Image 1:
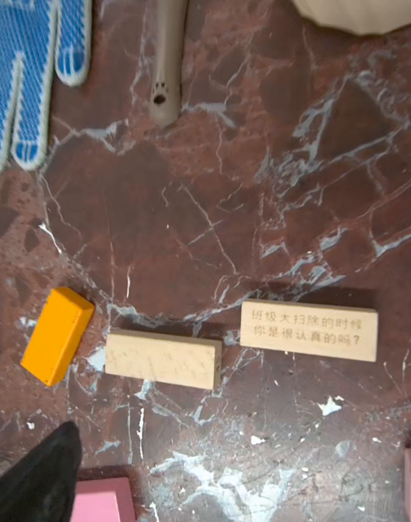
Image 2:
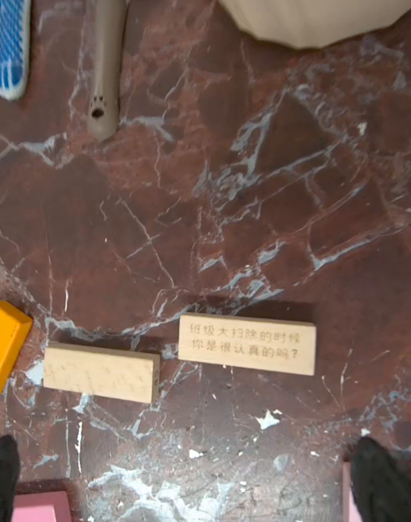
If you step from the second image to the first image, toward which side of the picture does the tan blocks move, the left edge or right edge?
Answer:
Right edge
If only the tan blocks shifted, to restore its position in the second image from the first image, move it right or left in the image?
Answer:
Left
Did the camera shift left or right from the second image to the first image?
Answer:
Left
